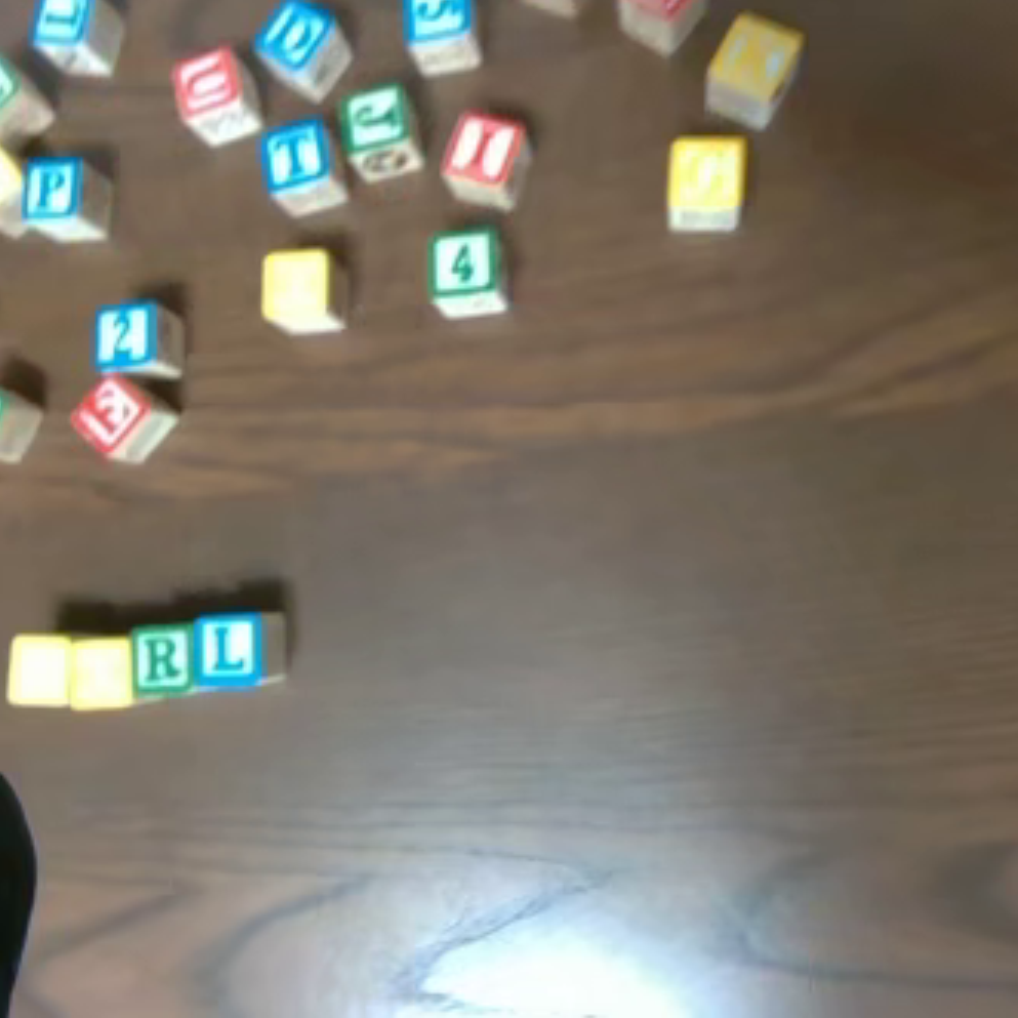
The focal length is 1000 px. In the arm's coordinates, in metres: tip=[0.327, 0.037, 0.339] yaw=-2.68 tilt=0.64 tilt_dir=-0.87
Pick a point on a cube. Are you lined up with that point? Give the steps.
Cube: pixel (755, 63)
Spot straight below the gripper: (647, 688)
Error right in the image ~ 0.054 m
Error up in the image ~ 0.267 m
Image right, in the arm's axes = (cos(yaw), sin(yaw)) = (cos(-2.68), sin(-2.68)) = (-0.895, -0.445)
Image up, in the arm's axes = (-sin(yaw), cos(yaw)) = (0.445, -0.895)
Move = error right * image right + error up * image up = 0.054 * (-0.895, -0.445) + 0.267 * (0.445, -0.895) = (0.070, -0.263) m
New position = tip + move = (0.327, 0.037) + (0.070, -0.263) = (0.397, -0.226) m
Length of the move = sqrt(0.070**2 + (-0.263)**2) = 0.272 m
Lined up (within 0.02 m)? 0.272 >= 0.02, so no
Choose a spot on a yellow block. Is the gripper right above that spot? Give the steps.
Yellow block: pixel (38, 650)
Spot straight below the gripper: (647, 688)
Error right in the image ~ -0.273 m
Error up in the image ~ 0.014 m
Image right, in the arm's axes = (cos(yaw), sin(yaw)) = (cos(-2.68), sin(-2.68)) = (-0.895, -0.445)
Image up, in the arm's axes = (-sin(yaw), cos(yaw)) = (0.445, -0.895)
Move = error right * image right + error up * image up = -0.273 * (-0.895, -0.445) + 0.014 * (0.445, -0.895) = (0.251, 0.109) m
New position = tip + move = (0.327, 0.037) + (0.251, 0.109) = (0.578, 0.146) m
Length of the move = sqrt(0.251**2 + 0.109**2) = 0.274 m
Lined up (within 0.02 m)? 0.274 >= 0.02, so no
